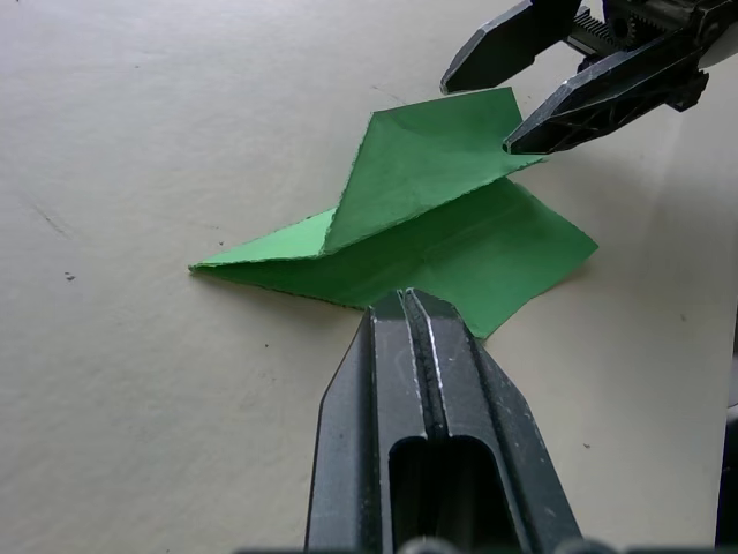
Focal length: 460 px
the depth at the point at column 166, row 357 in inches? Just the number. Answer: 4.9
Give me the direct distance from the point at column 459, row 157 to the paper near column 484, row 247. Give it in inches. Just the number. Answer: 1.5
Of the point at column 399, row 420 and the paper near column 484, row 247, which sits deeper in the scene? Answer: paper near column 484, row 247
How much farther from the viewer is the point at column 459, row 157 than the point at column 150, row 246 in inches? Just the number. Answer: 1.5
